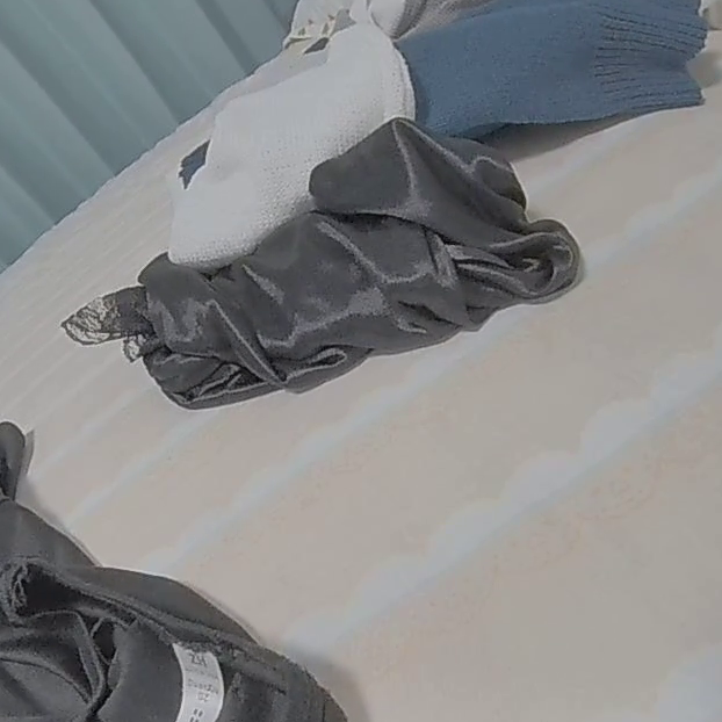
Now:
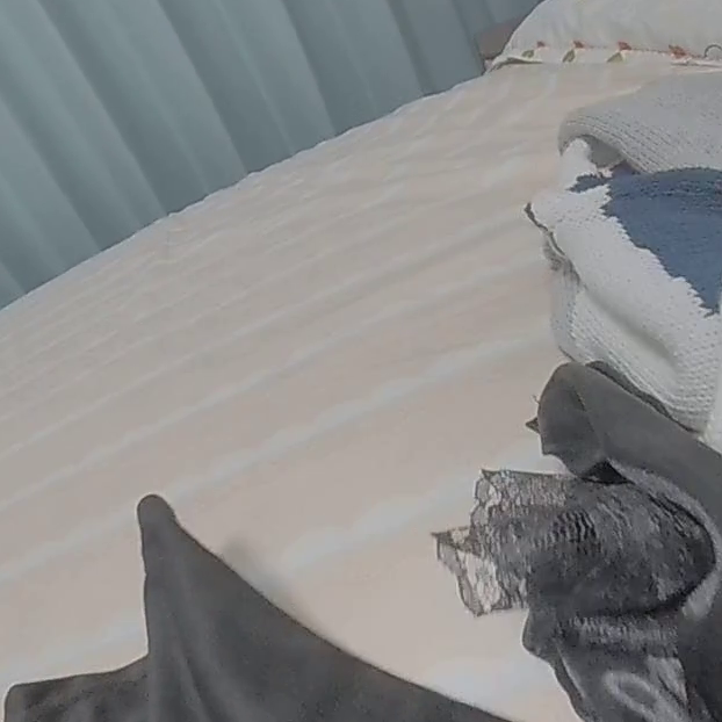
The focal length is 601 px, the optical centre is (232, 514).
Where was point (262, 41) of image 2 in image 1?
[104, 64]
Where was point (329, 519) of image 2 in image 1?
[95, 364]
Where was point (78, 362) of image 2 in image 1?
out of view
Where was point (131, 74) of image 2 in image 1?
[2, 116]
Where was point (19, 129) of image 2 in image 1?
out of view
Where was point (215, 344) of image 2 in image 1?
[63, 306]
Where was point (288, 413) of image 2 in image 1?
hidden
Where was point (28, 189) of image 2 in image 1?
out of view
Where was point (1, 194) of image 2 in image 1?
out of view
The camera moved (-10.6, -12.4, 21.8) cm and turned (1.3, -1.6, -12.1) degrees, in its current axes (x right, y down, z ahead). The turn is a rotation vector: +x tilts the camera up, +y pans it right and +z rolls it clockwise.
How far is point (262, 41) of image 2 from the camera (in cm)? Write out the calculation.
Match in image 1: (104, 64)
Lens distortion: too large to triangulate
Estimated depth ≈ 102.4 cm
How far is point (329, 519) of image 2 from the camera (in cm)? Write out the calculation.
Match in image 1: (95, 364)
Lens distortion: small
With the camera's turn undone = (95, 364) rotated by (-1.3, 1.6, 12.1) degrees = (146, 356)
Disparity in x = 146 - 329 = -183 px
Pixels from centre = 146 - 232 = -86 px
Depth = (focal length × move right - pixels from centre × move ahead) / disparity = (601 × (-10.6) - (-86) × 21.8) / (-183) = (-6370.6 - (-1874.8)) / (-183) = -4495.8 / (-183) = 24.6 cm
